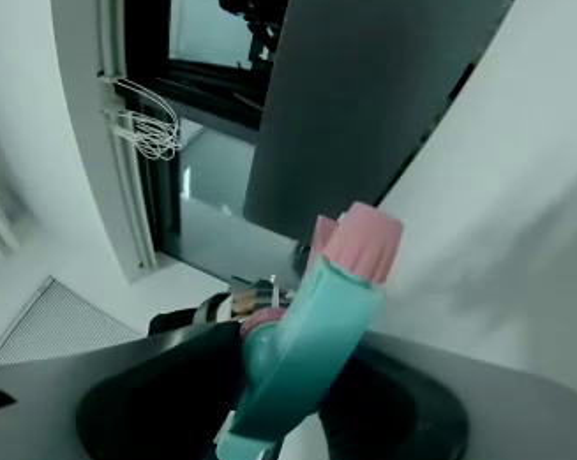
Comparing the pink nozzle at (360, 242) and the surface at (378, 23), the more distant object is the surface at (378, 23).
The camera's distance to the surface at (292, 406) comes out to 3 inches.
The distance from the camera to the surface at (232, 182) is 76 inches.
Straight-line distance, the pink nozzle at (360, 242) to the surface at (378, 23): 12 inches.
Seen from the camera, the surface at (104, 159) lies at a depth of 40 inches.
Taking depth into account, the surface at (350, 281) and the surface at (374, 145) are 14 inches apart.
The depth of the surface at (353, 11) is 10 inches.
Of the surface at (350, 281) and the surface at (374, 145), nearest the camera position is the surface at (350, 281).
